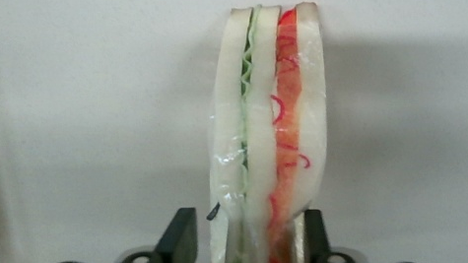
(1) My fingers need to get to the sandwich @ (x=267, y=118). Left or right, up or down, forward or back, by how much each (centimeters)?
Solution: right: 0.7 centimeters / up: 4.7 centimeters / forward: 0.1 centimeters
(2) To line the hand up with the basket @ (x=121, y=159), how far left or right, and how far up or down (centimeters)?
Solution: I can't tell, because I don't see any basket.
